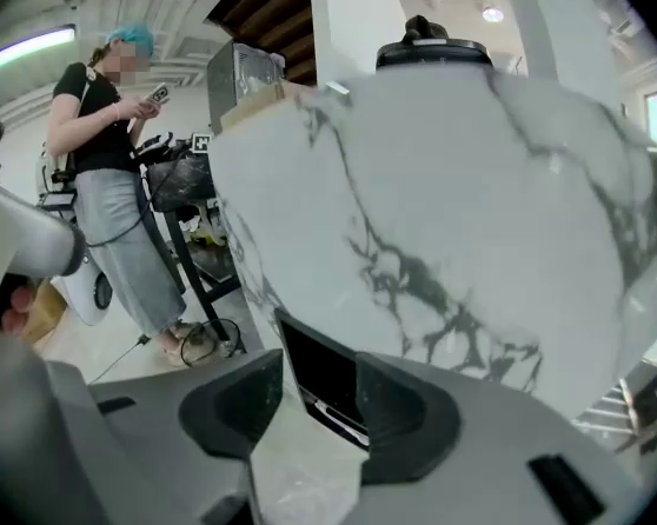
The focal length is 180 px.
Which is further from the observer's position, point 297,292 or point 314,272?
point 297,292

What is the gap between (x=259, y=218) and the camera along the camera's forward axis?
0.17 metres

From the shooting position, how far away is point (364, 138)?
0.278 feet

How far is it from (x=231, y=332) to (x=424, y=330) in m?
0.80

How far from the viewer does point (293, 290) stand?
0.19 meters

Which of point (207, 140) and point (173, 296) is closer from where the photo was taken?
point (207, 140)

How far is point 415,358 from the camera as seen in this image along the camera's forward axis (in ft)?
0.42

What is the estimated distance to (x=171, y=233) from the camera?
1.547ft

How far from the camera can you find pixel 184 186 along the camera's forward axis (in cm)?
44.5

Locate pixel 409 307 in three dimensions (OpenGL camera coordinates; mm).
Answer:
(55, -31, -114)

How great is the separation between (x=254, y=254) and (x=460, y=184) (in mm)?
204

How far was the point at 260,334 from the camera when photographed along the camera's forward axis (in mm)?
330

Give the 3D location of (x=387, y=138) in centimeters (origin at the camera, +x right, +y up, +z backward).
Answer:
(3.1, 6.4, -7.8)

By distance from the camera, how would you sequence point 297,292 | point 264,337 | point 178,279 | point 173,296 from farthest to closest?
point 178,279 → point 173,296 → point 264,337 → point 297,292

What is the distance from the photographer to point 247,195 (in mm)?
164

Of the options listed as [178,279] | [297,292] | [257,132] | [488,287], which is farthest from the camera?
[178,279]

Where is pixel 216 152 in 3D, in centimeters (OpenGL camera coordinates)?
(-13.0, 12.9, -16.6)

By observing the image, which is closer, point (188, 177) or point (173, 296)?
point (188, 177)

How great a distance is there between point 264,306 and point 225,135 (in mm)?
225

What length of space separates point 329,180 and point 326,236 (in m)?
0.04

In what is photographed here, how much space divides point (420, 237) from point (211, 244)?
1.37 m

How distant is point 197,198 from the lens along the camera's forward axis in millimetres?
494

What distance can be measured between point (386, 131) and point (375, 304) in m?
0.11
